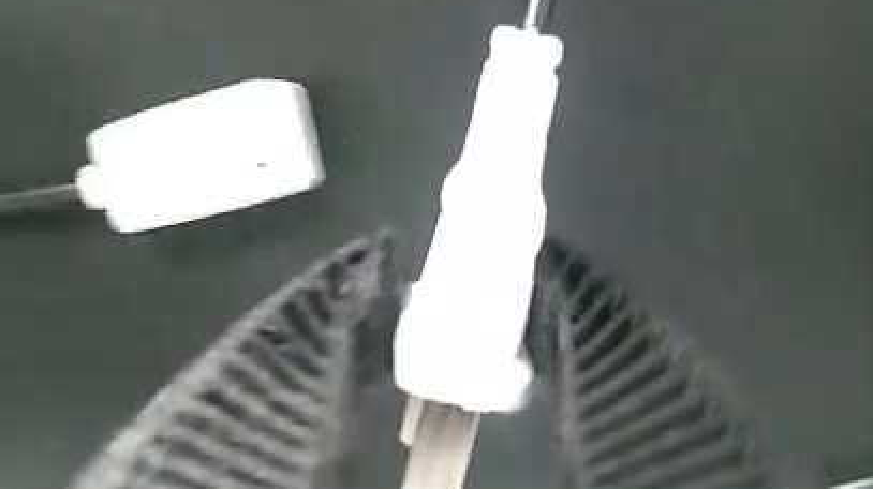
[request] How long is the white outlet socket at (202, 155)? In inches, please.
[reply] My estimate is 2.4 in.
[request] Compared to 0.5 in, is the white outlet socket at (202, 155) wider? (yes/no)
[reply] Yes
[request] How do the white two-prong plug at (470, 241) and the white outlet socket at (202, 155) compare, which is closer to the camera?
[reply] Pretty sure it's the white two-prong plug.
